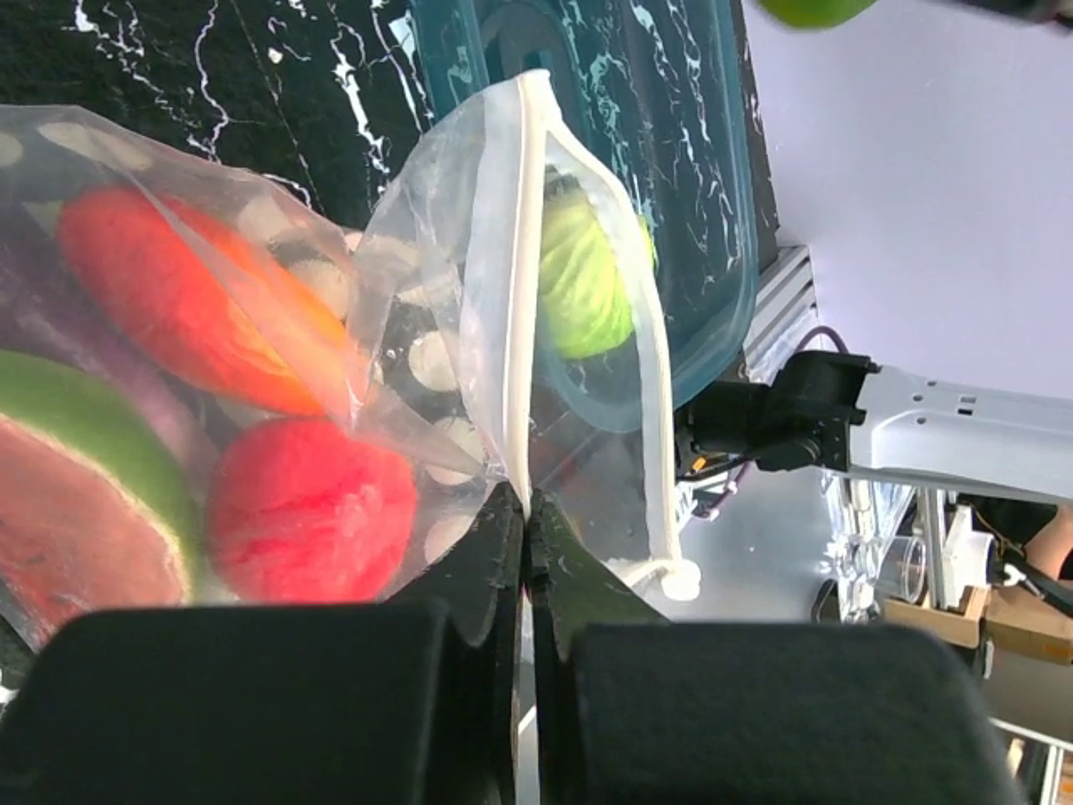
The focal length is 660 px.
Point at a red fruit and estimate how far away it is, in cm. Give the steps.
Pixel: (139, 269)
Opposite edges: (162, 366), (243, 238)
Apparent size = √((243 − 162)² + (366 − 238)²) = 151 px
Real size ≈ 5.2 cm
Distance from the camera = focal length × real size ÷ apparent size = 660 × 5.2 ÷ 151 = 22.7 cm
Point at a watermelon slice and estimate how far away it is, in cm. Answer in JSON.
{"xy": [98, 515], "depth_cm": 20.3}
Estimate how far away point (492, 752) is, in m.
0.063
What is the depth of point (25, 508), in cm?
19.8
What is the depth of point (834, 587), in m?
0.889
